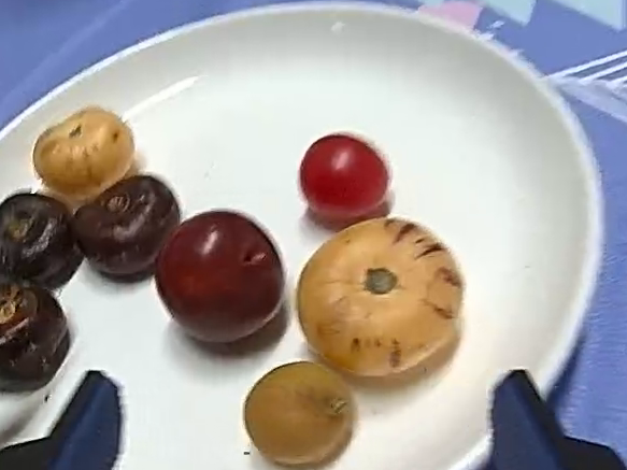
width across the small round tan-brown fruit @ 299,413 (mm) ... 29
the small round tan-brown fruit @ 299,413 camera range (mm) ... 163
